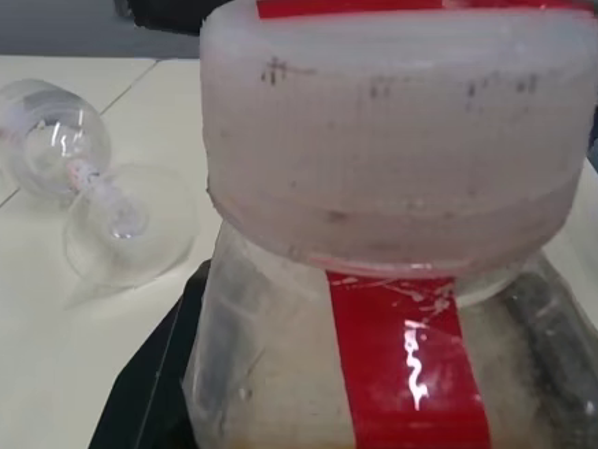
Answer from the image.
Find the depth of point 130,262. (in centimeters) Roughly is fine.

It's about 28 cm away.

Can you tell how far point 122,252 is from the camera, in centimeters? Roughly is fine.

Point 122,252 sits about 28 cm away.

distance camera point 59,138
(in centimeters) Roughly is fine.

Close to 32 cm.

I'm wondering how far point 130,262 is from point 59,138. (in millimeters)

I get 99 mm.

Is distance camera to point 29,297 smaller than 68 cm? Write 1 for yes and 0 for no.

1

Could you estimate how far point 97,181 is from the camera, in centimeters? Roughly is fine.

Somewhere near 29 cm.

